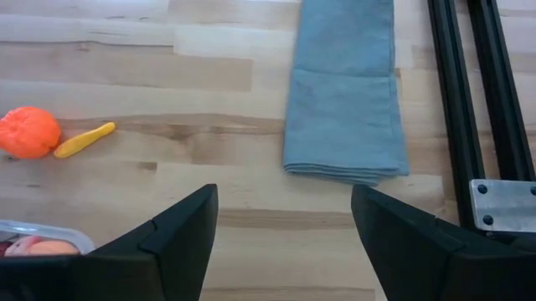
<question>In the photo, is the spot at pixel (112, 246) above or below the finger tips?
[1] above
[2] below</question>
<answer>2</answer>
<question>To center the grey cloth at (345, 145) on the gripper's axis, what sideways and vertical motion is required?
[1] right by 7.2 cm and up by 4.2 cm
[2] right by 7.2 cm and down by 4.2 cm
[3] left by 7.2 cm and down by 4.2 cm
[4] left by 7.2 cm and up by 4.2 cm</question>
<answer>2</answer>
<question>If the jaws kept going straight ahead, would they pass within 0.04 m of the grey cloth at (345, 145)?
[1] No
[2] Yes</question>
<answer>1</answer>
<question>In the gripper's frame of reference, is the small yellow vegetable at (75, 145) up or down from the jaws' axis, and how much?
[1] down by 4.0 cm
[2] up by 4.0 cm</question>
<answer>1</answer>
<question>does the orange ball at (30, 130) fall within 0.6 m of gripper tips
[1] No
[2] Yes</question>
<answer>2</answer>
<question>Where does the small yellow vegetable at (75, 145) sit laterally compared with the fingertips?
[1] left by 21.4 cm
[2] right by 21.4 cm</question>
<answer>1</answer>
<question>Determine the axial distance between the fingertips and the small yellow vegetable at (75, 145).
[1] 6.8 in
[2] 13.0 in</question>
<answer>1</answer>
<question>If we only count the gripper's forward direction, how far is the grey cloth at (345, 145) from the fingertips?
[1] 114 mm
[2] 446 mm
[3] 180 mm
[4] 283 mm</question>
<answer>3</answer>
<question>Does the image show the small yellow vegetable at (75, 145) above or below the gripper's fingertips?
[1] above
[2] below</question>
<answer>1</answer>
